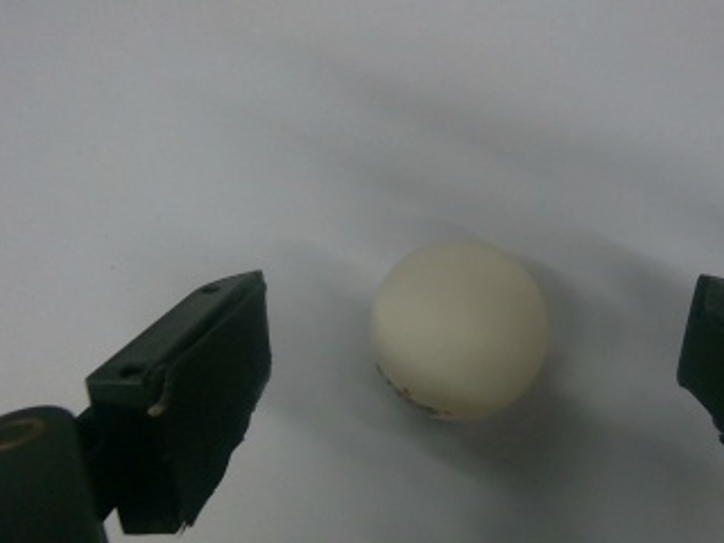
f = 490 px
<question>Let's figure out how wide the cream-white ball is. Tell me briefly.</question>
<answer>My estimate is 0.037 metres.</answer>
